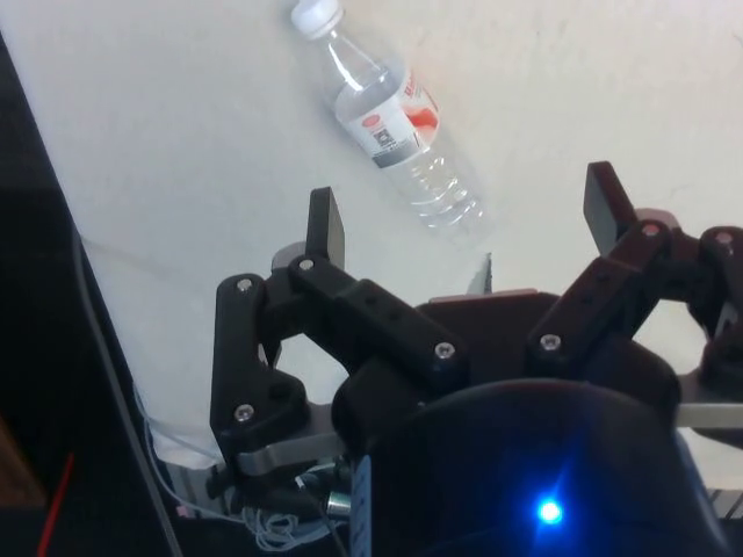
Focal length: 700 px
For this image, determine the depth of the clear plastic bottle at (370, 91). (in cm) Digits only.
48.5
